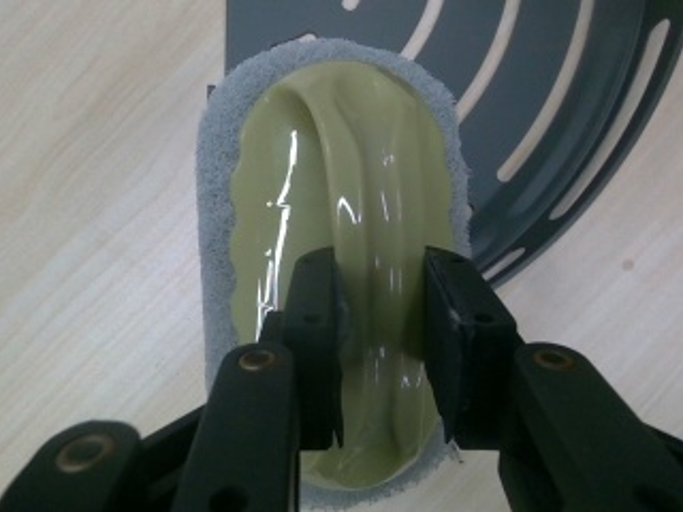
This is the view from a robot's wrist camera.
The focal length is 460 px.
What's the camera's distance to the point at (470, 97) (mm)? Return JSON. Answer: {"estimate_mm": 247}
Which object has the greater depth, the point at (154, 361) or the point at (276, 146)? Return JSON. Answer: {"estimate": "point at (154, 361)"}
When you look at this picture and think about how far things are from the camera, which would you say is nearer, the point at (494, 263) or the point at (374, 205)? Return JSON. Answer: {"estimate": "point at (374, 205)"}
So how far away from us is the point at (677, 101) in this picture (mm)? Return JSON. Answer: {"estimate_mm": 257}
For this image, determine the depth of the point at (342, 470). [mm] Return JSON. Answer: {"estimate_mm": 110}
